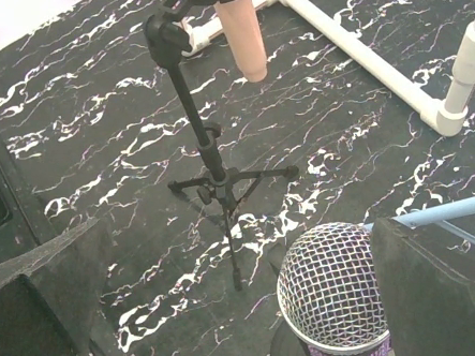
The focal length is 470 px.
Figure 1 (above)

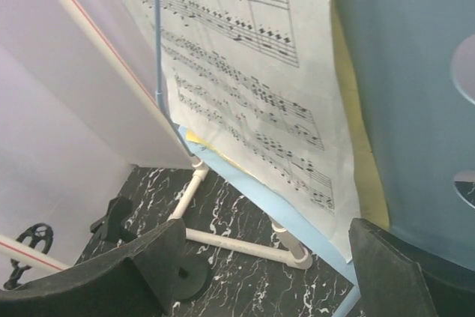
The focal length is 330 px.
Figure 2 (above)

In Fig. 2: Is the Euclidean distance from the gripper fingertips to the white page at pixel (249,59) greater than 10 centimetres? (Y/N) N.
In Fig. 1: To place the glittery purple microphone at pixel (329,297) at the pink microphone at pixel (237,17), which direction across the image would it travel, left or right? Left.
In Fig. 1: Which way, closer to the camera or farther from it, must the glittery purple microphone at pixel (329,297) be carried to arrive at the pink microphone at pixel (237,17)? Farther.
